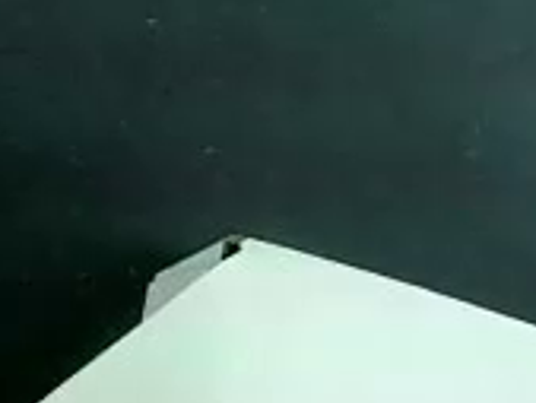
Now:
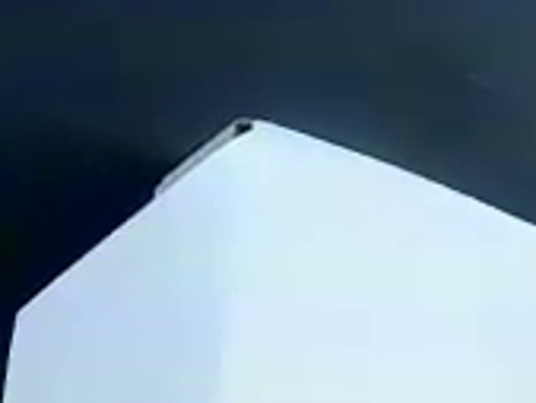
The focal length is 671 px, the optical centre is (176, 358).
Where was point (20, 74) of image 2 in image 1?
[8, 174]
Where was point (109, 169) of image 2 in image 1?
[97, 271]
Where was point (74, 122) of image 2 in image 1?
[62, 223]
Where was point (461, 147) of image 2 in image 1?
[454, 227]
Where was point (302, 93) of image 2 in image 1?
[293, 182]
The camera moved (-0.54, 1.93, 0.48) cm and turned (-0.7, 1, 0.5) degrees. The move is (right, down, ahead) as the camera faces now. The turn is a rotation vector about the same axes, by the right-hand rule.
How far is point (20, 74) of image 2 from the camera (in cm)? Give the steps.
In image 1: (8, 174)
Lens distortion: too large to triangulate
Estimated depth ≈ 12.8 cm
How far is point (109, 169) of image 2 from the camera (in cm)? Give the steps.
In image 1: (97, 271)
Lens distortion: too large to triangulate
Estimated depth ≈ 13.5 cm
